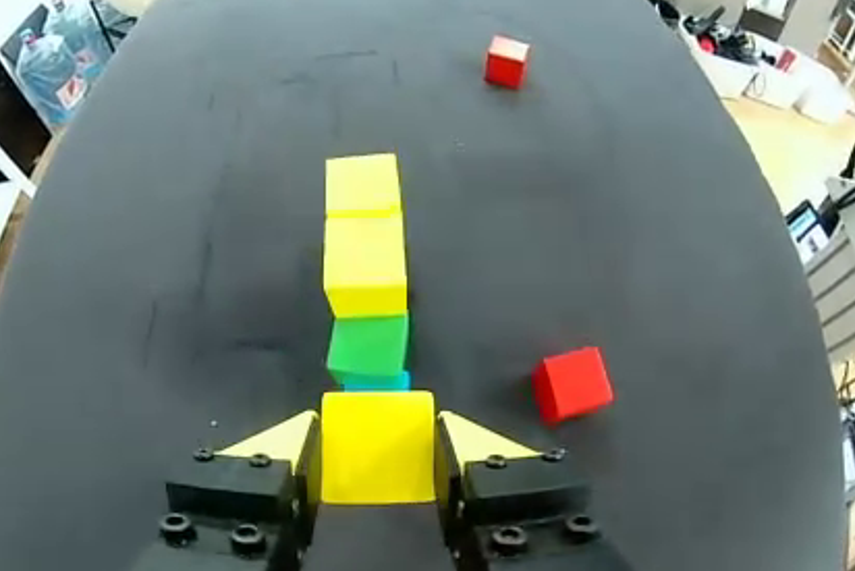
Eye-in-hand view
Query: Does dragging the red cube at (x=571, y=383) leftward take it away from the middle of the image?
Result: no
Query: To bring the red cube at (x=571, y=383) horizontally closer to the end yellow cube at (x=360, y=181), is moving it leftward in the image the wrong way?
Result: no
